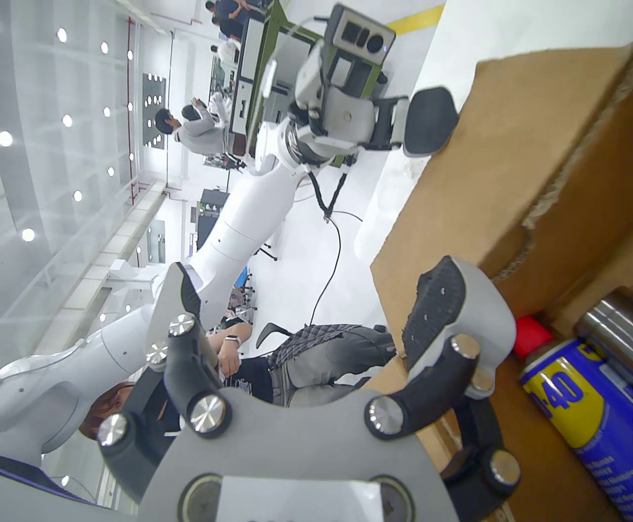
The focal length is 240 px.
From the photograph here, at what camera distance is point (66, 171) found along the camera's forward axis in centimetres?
417.4

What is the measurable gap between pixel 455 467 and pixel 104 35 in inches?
296.33

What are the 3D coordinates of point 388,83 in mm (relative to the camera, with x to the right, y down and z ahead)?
(532, -1119, 1470)

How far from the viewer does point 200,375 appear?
0.228 ft

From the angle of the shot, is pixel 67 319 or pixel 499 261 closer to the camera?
pixel 499 261

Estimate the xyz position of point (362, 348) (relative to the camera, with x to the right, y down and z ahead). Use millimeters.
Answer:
(193, 327, 819)

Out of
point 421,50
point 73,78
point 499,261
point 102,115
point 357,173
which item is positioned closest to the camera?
point 499,261

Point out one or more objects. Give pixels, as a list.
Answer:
- blue spray can [568,390]

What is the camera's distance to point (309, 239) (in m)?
2.45

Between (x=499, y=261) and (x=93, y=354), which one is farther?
(x=93, y=354)

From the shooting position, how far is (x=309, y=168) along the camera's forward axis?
0.30 meters

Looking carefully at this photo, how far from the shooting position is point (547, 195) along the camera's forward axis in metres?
0.11

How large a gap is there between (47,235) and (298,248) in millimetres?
4786

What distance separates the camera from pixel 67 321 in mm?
4033

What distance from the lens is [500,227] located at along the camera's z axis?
0.13 m

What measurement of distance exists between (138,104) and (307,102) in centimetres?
734.4

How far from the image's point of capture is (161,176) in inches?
230.40

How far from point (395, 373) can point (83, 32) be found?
704.8 cm
